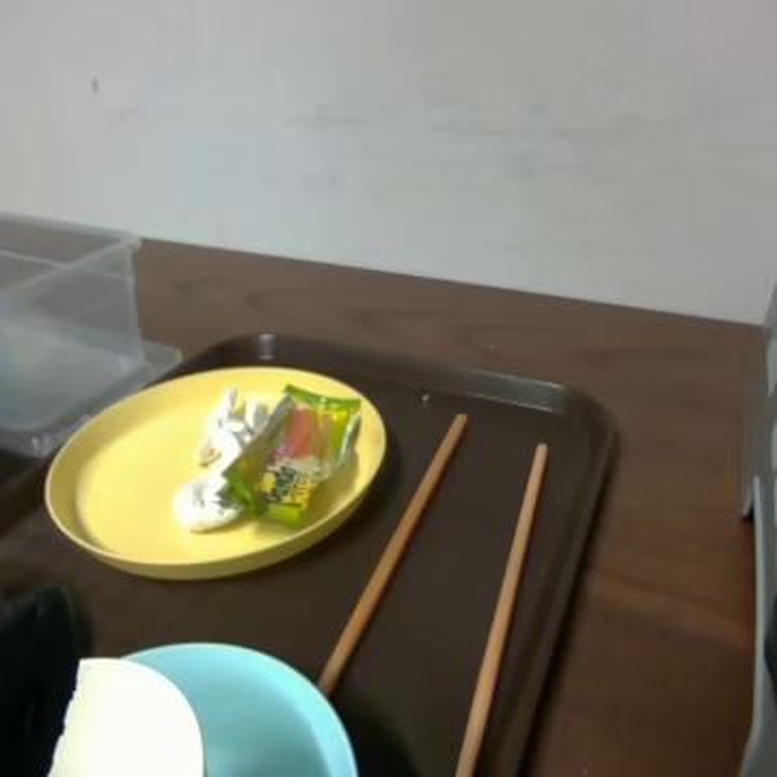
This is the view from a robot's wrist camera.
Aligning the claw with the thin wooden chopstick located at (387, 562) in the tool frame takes 0.011 m left and 0.146 m down.
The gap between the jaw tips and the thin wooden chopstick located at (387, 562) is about 0.248 m.
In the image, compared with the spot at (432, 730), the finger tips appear higher.
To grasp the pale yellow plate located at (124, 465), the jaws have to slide left.
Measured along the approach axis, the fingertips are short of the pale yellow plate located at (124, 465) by 0.280 m.
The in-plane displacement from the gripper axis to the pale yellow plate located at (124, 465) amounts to 0.168 m left and 0.142 m down.
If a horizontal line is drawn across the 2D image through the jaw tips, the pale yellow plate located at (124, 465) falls above it.
